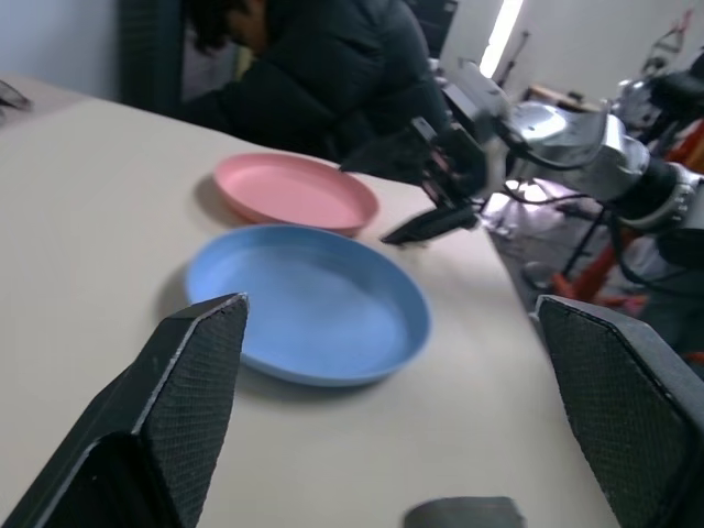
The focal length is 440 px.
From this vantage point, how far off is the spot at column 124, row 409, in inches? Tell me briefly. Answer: About 2 in.
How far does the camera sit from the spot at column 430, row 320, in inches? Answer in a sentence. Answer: Its depth is about 14 in.
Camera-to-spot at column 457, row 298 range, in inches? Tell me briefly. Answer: Somewhere near 17 in.
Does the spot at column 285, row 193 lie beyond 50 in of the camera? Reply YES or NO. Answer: NO.
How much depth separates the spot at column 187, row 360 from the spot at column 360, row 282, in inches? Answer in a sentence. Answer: That's about 13 in.
